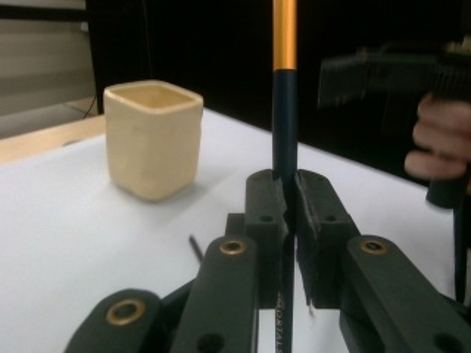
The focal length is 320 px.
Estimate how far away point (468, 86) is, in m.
0.184
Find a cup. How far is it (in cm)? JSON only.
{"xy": [153, 111], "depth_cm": 30.2}
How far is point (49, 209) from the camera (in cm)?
31.8
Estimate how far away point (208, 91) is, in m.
1.209
